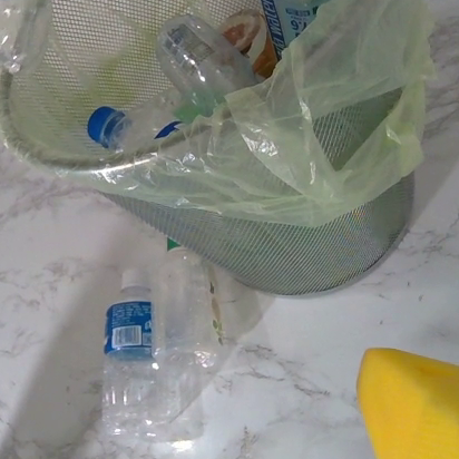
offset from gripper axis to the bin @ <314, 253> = right 10.4 cm, down 9.7 cm
